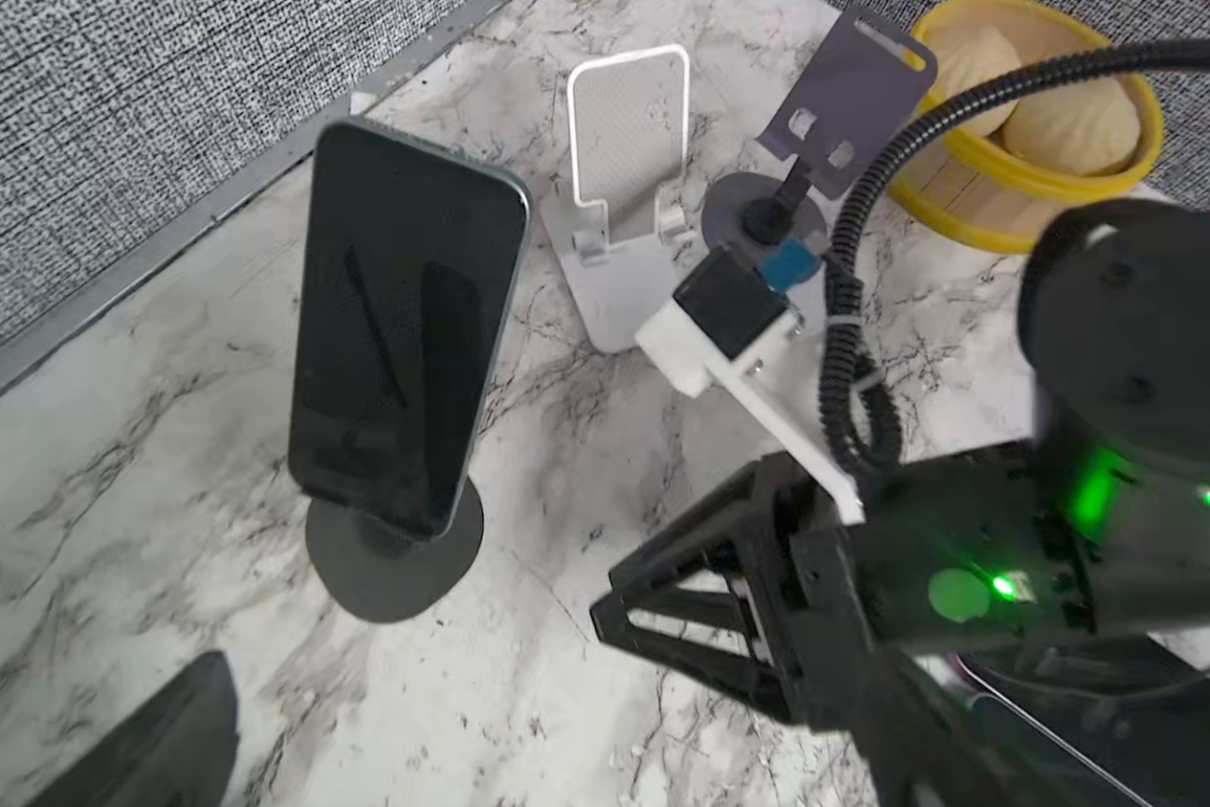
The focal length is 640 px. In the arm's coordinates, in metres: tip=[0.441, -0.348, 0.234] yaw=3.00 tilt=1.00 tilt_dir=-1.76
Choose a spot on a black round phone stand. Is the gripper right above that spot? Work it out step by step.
Black round phone stand: pixel (386, 576)
Going straight down, the gripper lands at: (500, 716)
Error right in the picture ≈ -0.056 m
Error up in the picture ≈ 0.055 m
Picture right, in the arm's axes = (cos(yaw), sin(yaw)) = (cos(3.00), sin(3.00)) = (-0.990, 0.141)
Picture up, in the arm's axes = (-sin(yaw), cos(yaw)) = (-0.141, -0.990)
Move = error right × picture right + error up × picture up = -0.056 × (-0.990, 0.141) + 0.055 × (-0.141, -0.990) = (0.048, -0.062) m
New position = tip + move = (0.441, -0.348) + (0.048, -0.062) = (0.489, -0.410) m
Length of the move = √(0.048² + (-0.062)²) = 0.078 m
Lined up (within 0.02 m)? 0.078 ≥ 0.02, so no
